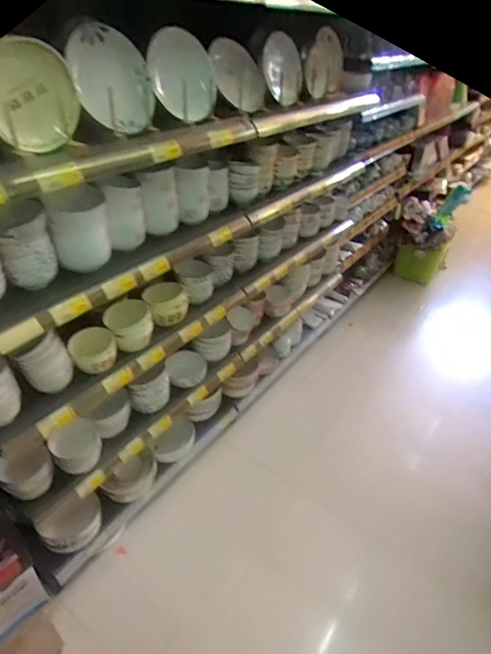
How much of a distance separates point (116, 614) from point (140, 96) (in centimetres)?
151.6

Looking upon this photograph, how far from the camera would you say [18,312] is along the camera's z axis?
101.5cm

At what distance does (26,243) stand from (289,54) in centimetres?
102.3

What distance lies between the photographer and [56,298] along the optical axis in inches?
42.40

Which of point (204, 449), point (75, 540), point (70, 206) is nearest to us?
point (70, 206)

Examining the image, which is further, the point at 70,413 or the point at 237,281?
the point at 237,281

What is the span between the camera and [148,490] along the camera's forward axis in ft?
5.15

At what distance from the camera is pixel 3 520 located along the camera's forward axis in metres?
1.06

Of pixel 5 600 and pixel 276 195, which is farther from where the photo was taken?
pixel 276 195

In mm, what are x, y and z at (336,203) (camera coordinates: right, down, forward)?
(448, -606, 2083)

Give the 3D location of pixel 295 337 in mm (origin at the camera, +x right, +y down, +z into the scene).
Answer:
(276, 56, 2325)

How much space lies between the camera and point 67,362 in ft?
3.54

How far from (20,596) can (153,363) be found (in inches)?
30.64

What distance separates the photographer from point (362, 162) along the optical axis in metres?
2.22

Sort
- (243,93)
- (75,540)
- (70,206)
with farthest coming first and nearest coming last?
(75,540), (243,93), (70,206)

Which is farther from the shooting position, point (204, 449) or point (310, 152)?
point (204, 449)

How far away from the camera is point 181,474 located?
1666mm

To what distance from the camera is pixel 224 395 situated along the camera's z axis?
1.85m

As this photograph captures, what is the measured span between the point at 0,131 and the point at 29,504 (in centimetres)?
92.0

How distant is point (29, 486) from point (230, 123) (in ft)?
3.62

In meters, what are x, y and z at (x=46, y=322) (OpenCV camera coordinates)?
(-0.474, -0.011, 1.012)

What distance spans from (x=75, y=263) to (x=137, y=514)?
98.6cm

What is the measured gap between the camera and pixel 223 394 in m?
1.84
